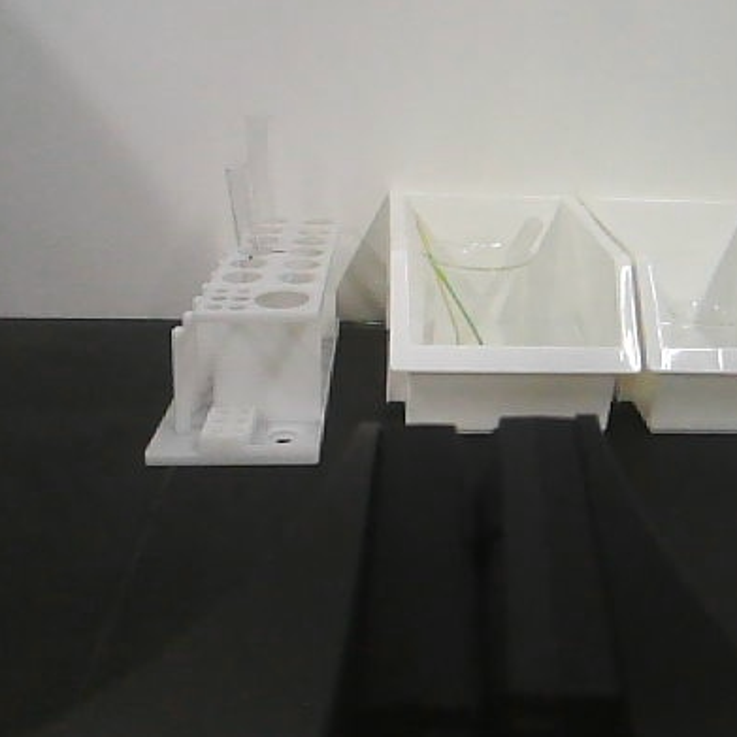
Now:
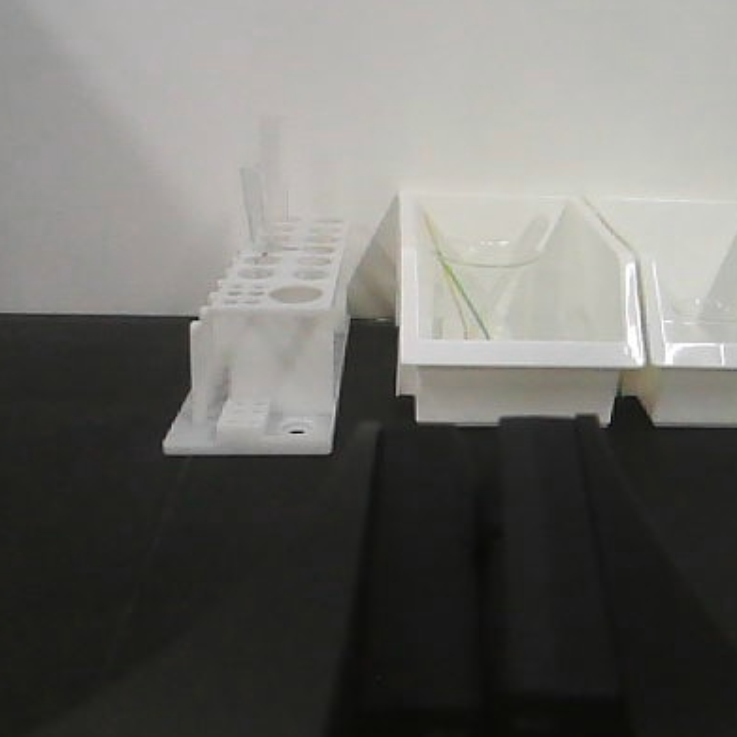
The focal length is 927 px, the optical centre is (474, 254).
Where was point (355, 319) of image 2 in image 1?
[344, 323]
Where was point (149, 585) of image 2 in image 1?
[128, 604]
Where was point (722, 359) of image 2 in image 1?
[720, 363]
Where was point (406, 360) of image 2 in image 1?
[396, 367]
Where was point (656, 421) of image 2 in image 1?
[653, 428]
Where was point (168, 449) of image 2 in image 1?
[150, 460]
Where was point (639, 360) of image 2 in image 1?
[635, 366]
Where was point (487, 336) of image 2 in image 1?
[479, 341]
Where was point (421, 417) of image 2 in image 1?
[414, 423]
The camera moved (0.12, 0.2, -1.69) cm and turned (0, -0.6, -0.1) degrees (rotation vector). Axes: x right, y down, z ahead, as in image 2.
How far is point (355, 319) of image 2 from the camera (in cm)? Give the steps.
In image 1: (344, 323)
Lens distortion: small
Corrected for the turn = (344, 323) rotated by (0, 0.6, 0.1) degrees = (354, 323)
Shift in y = 323 - 319 = 4 px, too small to triangulate
Depth ≈ 80.0 cm
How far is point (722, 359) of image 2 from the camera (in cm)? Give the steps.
In image 1: (720, 363)
Lens distortion: small
Corrected for the turn = (720, 363) rotated by (0, 0.6, 0.1) degrees = (730, 364)
Shift in x = 730 - 722 = 8 px, too small to triangulate
Depth ≈ 59.0 cm
